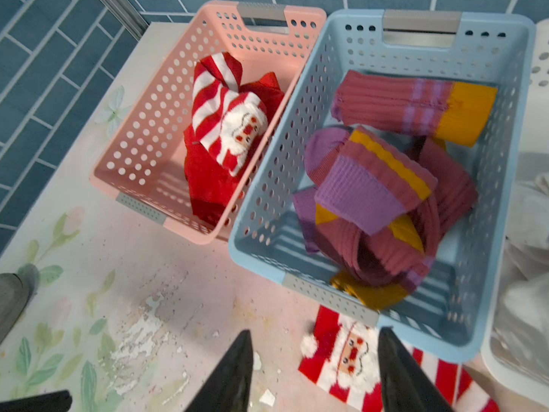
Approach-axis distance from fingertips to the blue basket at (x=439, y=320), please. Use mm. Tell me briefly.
The blue basket at (x=439, y=320): 110 mm.
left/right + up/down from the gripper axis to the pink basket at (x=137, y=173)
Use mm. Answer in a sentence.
The in-plane displacement from the gripper axis to the pink basket at (x=137, y=173) amounts to 245 mm to the left and 50 mm down.
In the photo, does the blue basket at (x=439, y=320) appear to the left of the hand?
no
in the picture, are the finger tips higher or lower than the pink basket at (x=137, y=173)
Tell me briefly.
In the picture, the finger tips appear lower than the pink basket at (x=137, y=173).
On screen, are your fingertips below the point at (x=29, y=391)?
No.
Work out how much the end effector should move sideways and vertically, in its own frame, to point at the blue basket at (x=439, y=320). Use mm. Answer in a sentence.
The gripper should go 127 mm to the right and 126 mm down.
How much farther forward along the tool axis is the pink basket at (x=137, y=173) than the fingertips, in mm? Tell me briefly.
271 mm more.
